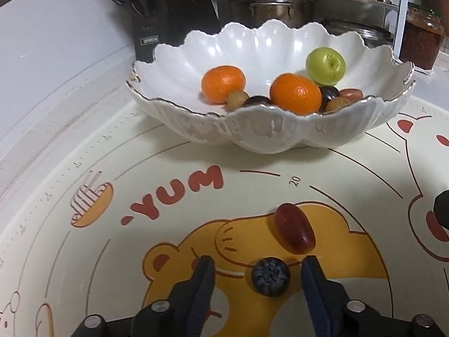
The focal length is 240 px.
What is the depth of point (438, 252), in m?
0.132
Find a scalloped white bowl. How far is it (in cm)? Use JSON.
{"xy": [164, 86], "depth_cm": 22.6}
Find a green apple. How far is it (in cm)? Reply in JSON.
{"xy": [326, 67], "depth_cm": 23.2}
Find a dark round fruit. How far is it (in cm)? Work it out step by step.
Pixel: (270, 273)
Endpoints: (251, 277), (290, 277)
Size in the image = 290 - 251 = 39 px
True size ~ 2.0 cm
Depth = focal length * true size / size in the image = 240 * 2.0 / 39 = 12.3 cm
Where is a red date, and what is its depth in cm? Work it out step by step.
Pixel: (293, 226)
Endpoints: (279, 235), (309, 222)
Size in the image = sqrt((309 - 279)**2 + (235 - 222)**2) = 33 px
True size ~ 1.9 cm
Depth = focal length * true size / size in the image = 240 * 1.9 / 33 = 13.8 cm
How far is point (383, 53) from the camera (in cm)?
21.5
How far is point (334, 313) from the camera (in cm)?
7.4
